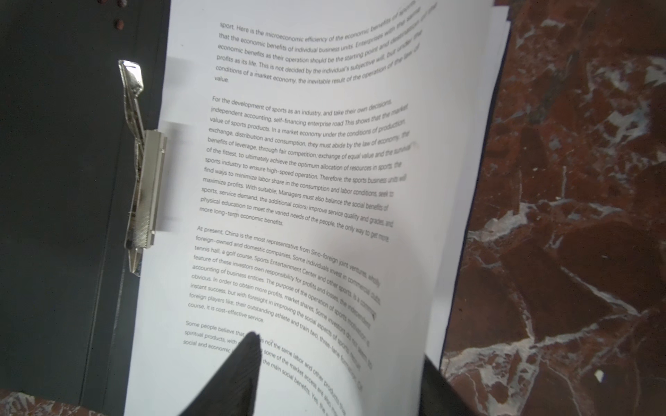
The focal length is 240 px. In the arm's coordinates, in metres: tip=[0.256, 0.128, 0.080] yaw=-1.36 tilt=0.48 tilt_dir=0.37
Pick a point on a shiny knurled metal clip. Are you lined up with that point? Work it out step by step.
Shiny knurled metal clip: at (149, 139)
Where the gripper would land: (329, 289)
Offset right in the picture ≈ -0.107 m
Offset up in the picture ≈ 0.090 m
Picture right, in the arm's axes = (cos(yaw), sin(yaw)) = (cos(-1.36), sin(-1.36)) = (0.209, -0.978)
Picture up, in the arm's axes = (-sin(yaw), cos(yaw)) = (0.978, 0.209)
Move = offset right · picture right + offset up · picture up = -0.107 · (0.209, -0.978) + 0.090 · (0.978, 0.209) = (0.066, 0.123) m
New position = tip + move = (0.256, 0.128) + (0.066, 0.123) = (0.322, 0.251) m
Distance to move = √(0.066² + 0.123²) = 0.140 m
Lined up (within 0.02 m)? 0.140 ≥ 0.02, so no
